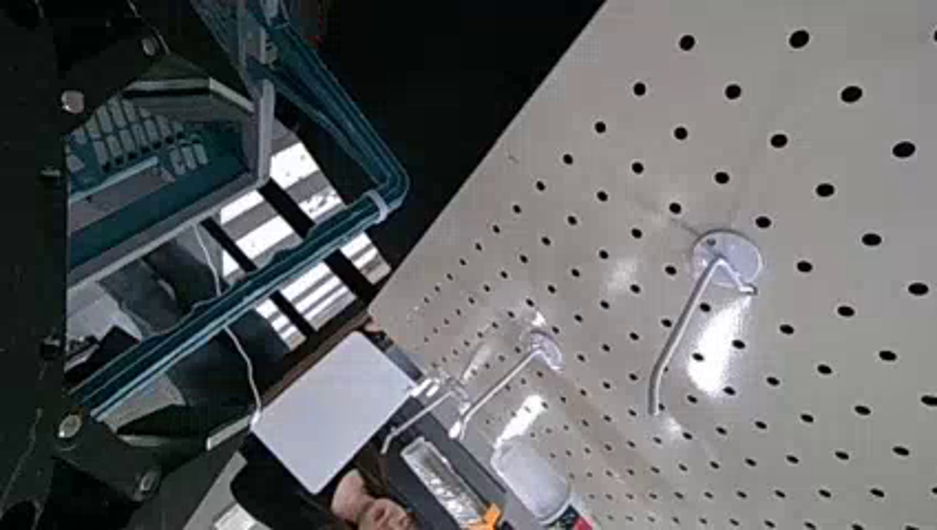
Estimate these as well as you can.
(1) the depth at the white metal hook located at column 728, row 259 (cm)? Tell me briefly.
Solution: About 24.7 centimetres.
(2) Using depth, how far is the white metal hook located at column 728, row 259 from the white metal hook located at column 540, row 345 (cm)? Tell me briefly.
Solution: I get 17.5 centimetres.
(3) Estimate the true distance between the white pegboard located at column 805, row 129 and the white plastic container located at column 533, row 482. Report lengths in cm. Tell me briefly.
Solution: ~26.7 centimetres
